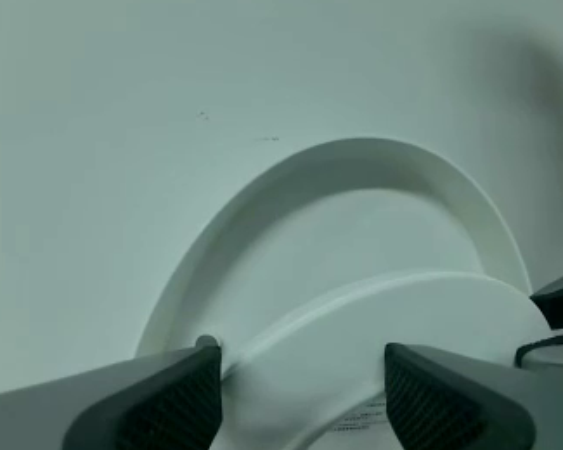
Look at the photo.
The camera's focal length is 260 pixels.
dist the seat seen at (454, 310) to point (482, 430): 63 mm
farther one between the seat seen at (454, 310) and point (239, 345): point (239, 345)
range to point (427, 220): 227 mm
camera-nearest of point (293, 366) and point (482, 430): point (482, 430)
